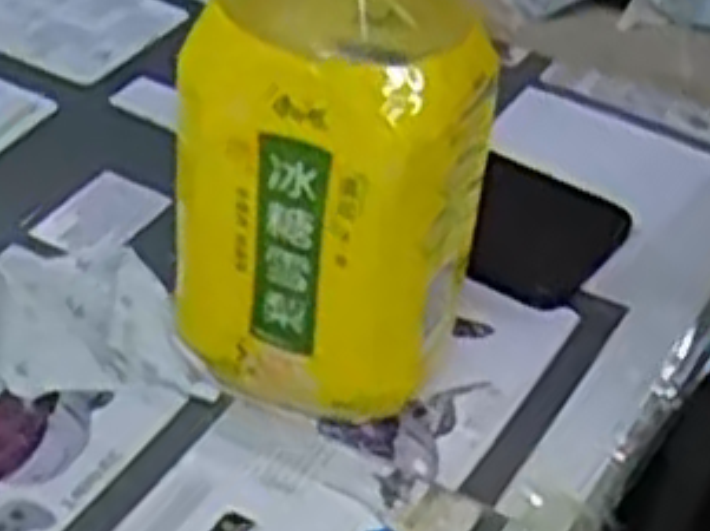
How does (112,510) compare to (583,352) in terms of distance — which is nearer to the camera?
(112,510)

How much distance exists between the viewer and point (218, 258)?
1.708ft

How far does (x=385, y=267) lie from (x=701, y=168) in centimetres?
26.9

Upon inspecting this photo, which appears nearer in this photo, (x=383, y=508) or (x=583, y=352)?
(x=383, y=508)

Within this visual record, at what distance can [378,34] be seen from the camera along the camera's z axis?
0.53 meters

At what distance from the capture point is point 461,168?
20.34 inches

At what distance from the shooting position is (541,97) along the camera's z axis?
2.449ft

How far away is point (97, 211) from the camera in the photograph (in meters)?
0.64

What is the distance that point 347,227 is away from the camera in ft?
1.60

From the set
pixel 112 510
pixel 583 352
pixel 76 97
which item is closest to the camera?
pixel 112 510

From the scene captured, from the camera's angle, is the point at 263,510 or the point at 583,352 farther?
the point at 583,352

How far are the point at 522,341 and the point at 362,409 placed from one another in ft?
0.25

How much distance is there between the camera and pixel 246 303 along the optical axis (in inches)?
20.58

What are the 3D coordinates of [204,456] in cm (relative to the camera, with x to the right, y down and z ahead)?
(-5.3, 6.7, 53.1)

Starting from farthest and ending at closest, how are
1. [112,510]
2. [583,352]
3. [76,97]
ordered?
1. [76,97]
2. [583,352]
3. [112,510]

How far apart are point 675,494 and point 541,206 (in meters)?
0.28

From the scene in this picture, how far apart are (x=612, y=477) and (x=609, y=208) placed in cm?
14.6

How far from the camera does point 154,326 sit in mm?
559

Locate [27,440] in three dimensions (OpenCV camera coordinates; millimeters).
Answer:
(-115, 61, 528)

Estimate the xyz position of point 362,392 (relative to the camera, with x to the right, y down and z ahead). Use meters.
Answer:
(0.002, 0.045, 0.535)

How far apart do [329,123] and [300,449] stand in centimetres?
13.0

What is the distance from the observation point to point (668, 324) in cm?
62.1

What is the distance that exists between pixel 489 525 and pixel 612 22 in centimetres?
37.2
